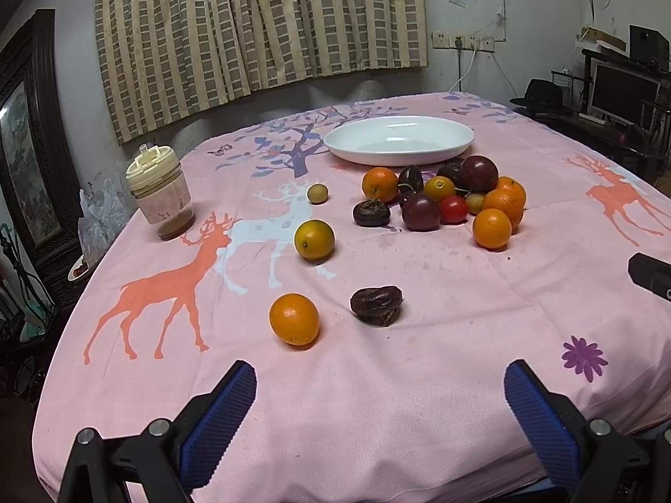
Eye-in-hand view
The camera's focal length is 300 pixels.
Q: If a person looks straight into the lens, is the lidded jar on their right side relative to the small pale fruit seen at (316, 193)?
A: Yes
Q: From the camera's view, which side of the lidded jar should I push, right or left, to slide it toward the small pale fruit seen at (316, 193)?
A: Left
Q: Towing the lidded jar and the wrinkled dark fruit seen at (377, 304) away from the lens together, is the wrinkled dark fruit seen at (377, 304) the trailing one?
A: Yes
